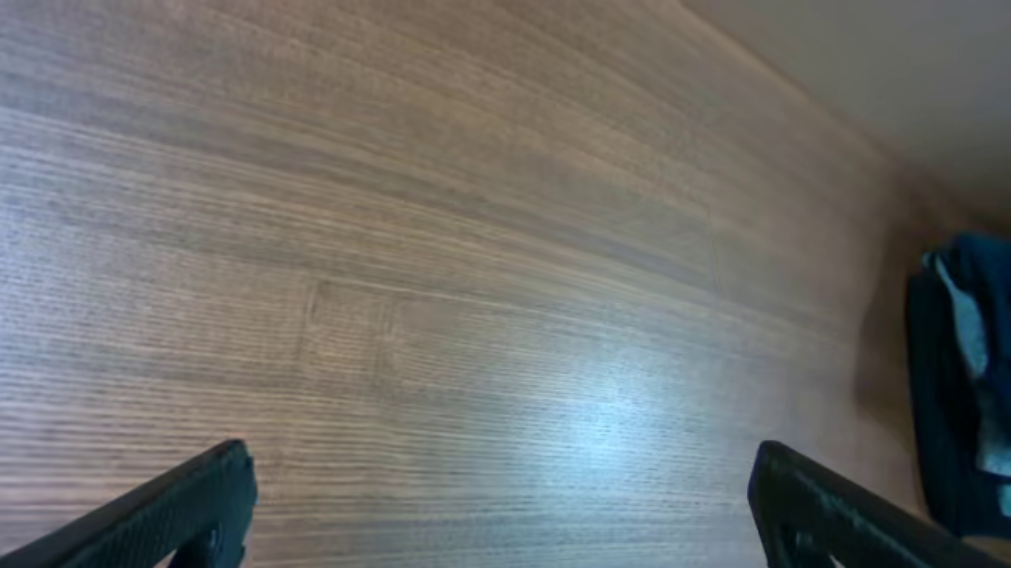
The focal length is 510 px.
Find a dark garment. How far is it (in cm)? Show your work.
Pixel: (959, 488)
Endpoints: (912, 278), (976, 534)
Size in the image = sqrt((976 - 912)^2 + (534 - 278)^2) = 264 px
Physical size ≈ 24.9 cm
Distance = focal length * physical size / size in the image = 510 * 24.9 / 264 = 48.1 cm
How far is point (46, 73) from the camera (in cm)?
19.1
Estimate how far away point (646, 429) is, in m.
0.321
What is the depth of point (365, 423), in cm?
23.3
